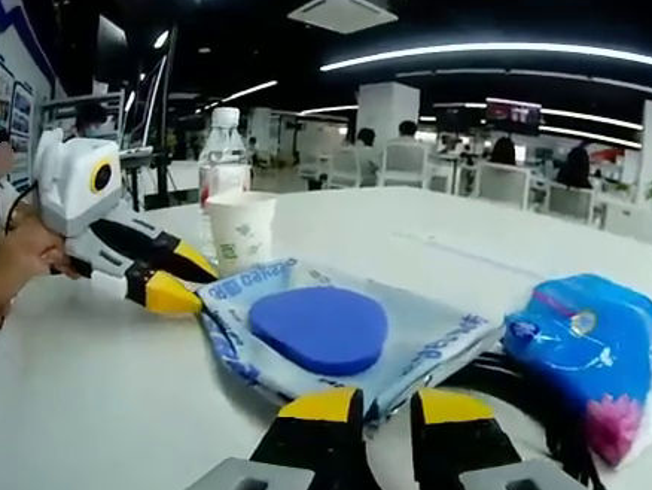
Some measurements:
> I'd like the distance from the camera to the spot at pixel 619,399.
0.3 feet
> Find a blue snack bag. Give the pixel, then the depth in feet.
597,349, 0.4 feet
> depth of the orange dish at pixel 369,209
not visible
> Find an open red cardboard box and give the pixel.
not in frame
